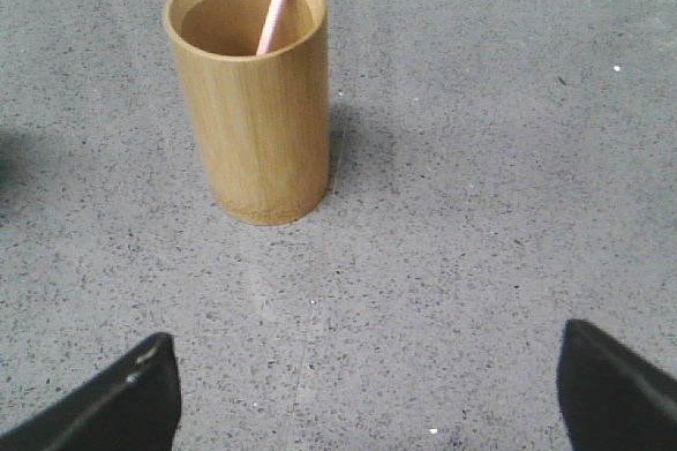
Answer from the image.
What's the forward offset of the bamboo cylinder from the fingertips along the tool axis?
17.6 cm.
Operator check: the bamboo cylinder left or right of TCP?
Left.
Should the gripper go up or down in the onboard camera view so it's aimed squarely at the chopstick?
Up.
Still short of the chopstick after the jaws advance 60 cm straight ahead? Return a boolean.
False
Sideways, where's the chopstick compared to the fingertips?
Left by 5.1 cm.
